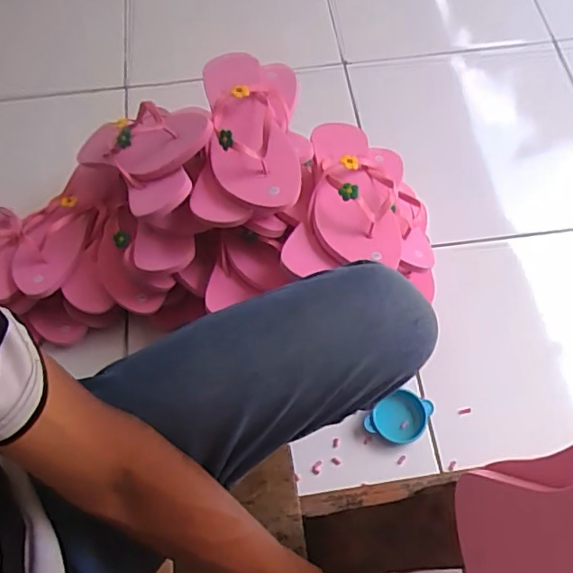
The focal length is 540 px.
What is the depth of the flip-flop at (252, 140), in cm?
64.4
